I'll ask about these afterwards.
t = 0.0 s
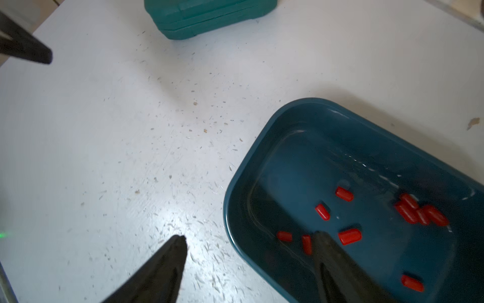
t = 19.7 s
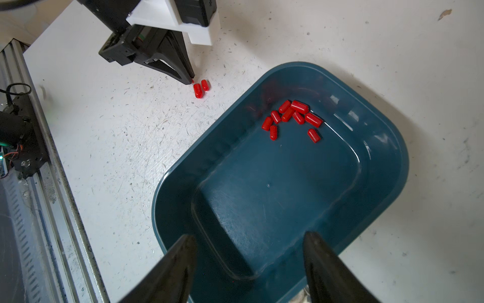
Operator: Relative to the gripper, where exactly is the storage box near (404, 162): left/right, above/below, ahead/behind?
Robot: Right 0.139 m, up 0.012 m, forward 0.066 m.
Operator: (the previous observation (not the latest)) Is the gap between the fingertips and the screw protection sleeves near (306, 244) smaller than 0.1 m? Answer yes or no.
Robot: No.
